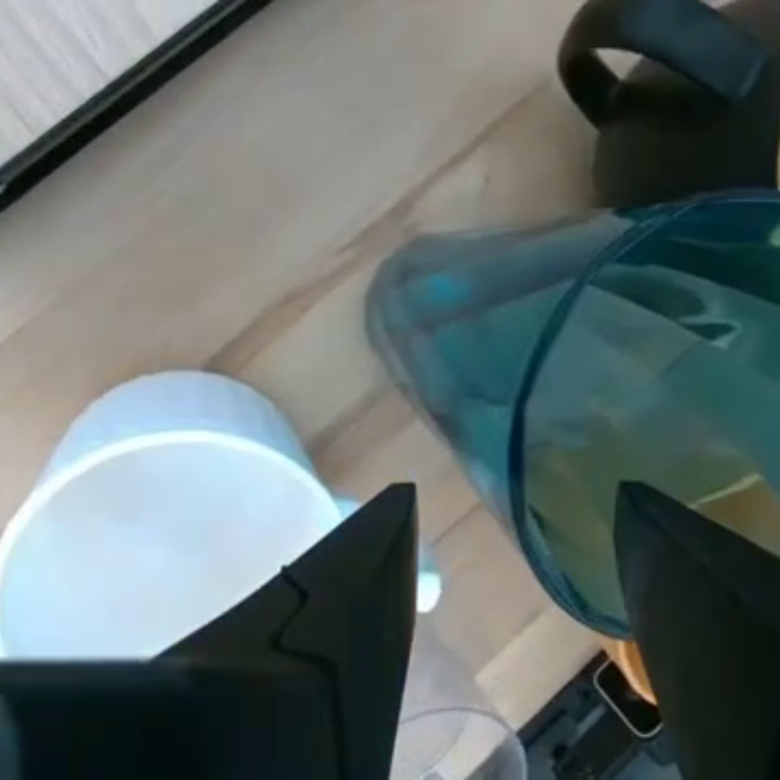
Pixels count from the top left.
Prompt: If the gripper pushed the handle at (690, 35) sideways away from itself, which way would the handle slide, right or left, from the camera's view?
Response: right

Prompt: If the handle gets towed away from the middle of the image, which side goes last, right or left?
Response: left

